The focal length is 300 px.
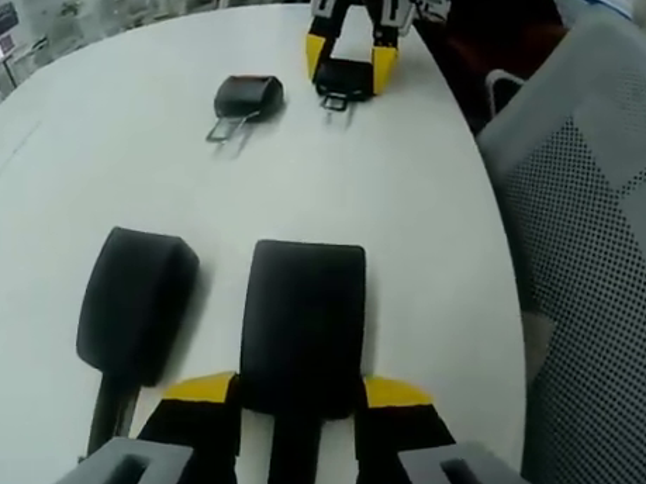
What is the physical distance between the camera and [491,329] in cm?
14.5

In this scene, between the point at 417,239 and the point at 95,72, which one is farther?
the point at 95,72

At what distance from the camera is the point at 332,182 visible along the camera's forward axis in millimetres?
196

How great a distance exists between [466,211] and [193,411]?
0.193m

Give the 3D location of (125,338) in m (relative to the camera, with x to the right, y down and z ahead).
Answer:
(-0.088, 0.046, 0.110)

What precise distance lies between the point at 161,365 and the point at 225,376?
0.167ft

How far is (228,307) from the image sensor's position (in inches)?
5.79

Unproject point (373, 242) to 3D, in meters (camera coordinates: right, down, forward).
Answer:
(0.030, 0.001, 0.172)

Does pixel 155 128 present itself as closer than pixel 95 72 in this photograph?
Yes

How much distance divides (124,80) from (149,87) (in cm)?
7.5

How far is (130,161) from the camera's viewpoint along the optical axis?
203mm

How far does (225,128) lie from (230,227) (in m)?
0.096

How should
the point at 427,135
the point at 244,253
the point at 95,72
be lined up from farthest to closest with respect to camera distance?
the point at 95,72, the point at 427,135, the point at 244,253

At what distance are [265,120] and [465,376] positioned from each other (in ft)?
0.762

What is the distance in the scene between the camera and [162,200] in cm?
18.2

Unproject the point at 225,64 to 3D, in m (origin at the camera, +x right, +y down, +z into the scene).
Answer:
(-0.112, -0.213, 0.297)

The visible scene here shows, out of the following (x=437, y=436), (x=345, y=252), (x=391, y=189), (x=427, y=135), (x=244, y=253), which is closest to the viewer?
(x=437, y=436)

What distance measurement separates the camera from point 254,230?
6.80 inches

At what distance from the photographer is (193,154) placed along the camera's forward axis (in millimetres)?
207

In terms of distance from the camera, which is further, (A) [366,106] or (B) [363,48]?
(B) [363,48]

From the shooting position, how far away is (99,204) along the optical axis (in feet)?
0.585

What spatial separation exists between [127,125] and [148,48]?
0.273 metres

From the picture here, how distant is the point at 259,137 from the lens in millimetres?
218
